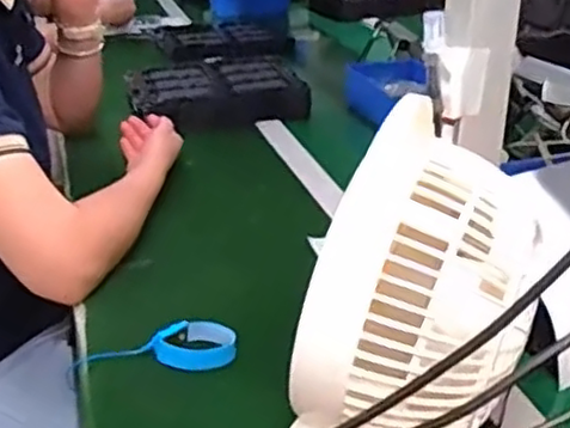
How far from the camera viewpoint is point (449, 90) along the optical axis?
0.581m

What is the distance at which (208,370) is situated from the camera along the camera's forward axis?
0.646 meters

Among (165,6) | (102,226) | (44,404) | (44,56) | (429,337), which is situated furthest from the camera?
(165,6)

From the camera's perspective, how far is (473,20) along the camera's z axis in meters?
0.556

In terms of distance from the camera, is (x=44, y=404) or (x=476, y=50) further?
(x=44, y=404)

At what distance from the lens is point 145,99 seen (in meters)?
1.213

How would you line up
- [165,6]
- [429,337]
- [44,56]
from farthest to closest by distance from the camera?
1. [165,6]
2. [44,56]
3. [429,337]

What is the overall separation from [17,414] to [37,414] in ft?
0.076

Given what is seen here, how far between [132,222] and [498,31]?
47.7 centimetres

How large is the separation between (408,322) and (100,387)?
0.291 metres

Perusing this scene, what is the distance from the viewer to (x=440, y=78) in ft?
1.929

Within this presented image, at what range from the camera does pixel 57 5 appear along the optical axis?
0.973 m

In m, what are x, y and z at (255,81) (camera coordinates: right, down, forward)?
(-0.050, -0.223, 1.297)

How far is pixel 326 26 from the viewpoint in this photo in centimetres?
209.6

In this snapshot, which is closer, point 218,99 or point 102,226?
point 102,226

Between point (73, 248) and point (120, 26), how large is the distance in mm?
1122

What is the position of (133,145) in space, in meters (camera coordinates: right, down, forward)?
(-0.207, -0.094, 1.052)

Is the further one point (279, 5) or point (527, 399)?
point (279, 5)

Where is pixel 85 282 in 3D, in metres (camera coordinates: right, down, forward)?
(-0.213, 0.073, 0.824)

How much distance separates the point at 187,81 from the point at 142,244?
48.6 cm

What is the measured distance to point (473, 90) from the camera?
0.579m

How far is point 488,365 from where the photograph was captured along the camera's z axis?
1.485 ft

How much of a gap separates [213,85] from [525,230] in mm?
856
